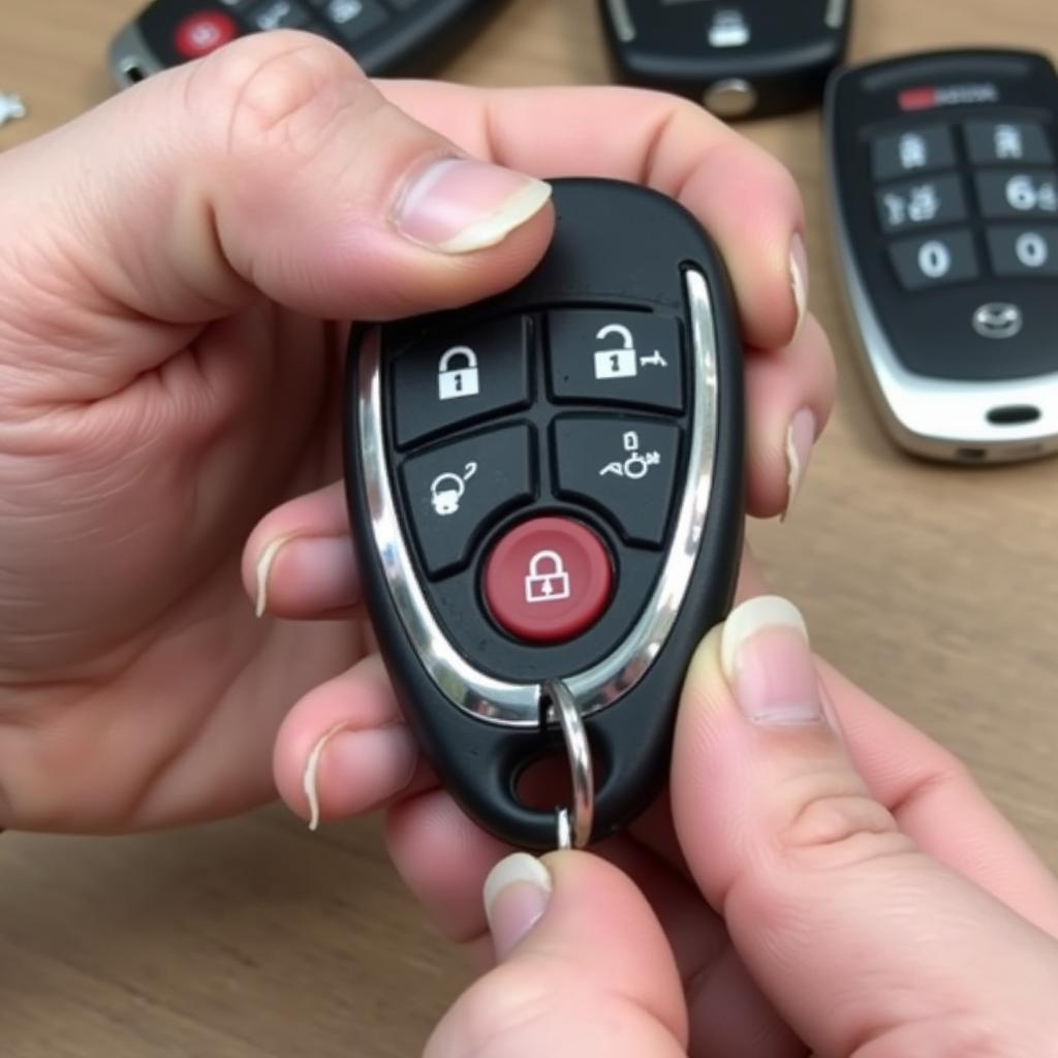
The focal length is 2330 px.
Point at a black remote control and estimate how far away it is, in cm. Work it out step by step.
Location: (557, 501)
Opposite edges: (498, 835), (604, 184)
Size in pixels = √((604 - 498)² + (835 - 184)²) = 660 px
Physical size ≈ 7.1 cm
Distance from the camera = focal length · physical size / size in pixels = 2330 · 7.1 / 660 = 25.1 cm
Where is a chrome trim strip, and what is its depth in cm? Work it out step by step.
Location: (656, 609)
Opposite edges: (414, 650), (716, 422)
Size in pixels = √((716 - 414)² + (650 - 422)²) = 378 px
Physical size ≈ 4.0 cm
Distance from the camera = focal length · physical size / size in pixels = 2330 · 4.0 / 378 = 24.7 cm
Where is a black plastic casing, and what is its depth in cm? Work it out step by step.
Location: (642, 718)
Opposite edges: (520, 845), (630, 184)
Size in pixels = √((630 - 520)² + (845 - 184)²) = 670 px
Physical size ≈ 7.2 cm
Distance from the camera = focal length · physical size / size in pixels = 2330 · 7.2 / 670 = 25.0 cm
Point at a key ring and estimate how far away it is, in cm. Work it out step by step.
Location: (577, 768)
Opposite edges: (560, 679), (581, 846)
Size in pixels = √((581 - 560)² + (846 - 679)²) = 168 px
Physical size ≈ 1.7 cm
Distance from the camera = focal length · physical size / size in pixels = 2330 · 1.7 / 168 = 23.6 cm
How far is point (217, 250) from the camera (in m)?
0.26
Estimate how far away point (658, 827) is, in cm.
27.9
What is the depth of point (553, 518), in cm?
25.1
